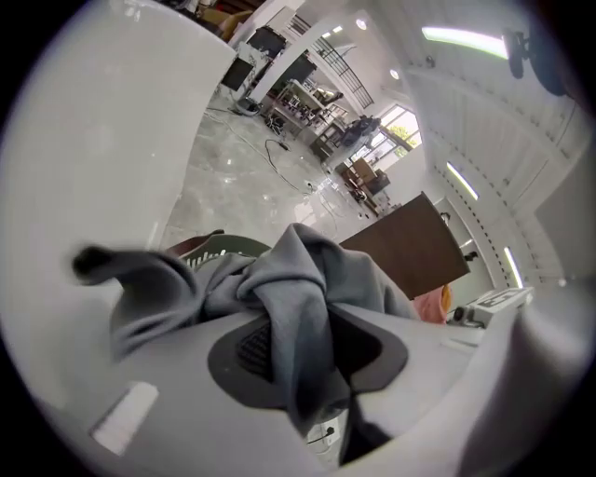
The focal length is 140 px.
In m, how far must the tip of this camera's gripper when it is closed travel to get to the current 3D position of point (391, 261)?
0.72

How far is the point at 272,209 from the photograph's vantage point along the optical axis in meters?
0.85

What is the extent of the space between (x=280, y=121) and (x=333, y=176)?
1421 millimetres

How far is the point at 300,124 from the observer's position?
6.949ft

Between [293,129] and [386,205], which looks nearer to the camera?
[293,129]

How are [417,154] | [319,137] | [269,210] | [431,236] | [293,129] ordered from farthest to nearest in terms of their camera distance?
[417,154], [319,137], [293,129], [269,210], [431,236]

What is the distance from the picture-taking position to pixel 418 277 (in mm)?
538

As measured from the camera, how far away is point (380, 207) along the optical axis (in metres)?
4.33

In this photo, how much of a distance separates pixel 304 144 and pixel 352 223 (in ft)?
5.88

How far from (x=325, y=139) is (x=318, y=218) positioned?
222.0 cm

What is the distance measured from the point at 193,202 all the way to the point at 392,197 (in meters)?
5.53

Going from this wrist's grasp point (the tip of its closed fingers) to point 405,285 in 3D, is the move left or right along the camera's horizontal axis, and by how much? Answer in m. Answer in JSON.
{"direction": "right", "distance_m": 0.498}

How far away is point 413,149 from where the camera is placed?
3980mm

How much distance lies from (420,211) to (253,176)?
3.304ft

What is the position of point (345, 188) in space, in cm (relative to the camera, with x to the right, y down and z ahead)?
(91.2, -100.4, 280.2)

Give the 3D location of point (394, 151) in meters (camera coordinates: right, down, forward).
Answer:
(3.925, -3.604, 4.786)

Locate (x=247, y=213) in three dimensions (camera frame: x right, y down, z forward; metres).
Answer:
(-0.278, -0.116, 0.689)

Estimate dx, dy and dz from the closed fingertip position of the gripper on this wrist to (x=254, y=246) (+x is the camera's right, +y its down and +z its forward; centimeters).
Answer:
(-11.3, -3.1, 19.6)

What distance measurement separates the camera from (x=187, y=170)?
0.54 metres

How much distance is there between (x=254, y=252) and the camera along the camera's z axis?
32.1 centimetres

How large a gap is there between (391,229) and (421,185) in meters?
5.07

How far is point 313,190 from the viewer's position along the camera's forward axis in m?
1.47

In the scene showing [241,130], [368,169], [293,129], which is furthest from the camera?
[368,169]

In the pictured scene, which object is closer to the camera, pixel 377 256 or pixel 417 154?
pixel 377 256

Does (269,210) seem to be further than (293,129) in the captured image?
No

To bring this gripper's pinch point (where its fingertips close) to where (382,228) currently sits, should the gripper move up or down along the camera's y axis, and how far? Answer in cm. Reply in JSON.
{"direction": "up", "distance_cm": 9.7}

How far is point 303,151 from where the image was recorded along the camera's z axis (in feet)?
6.83
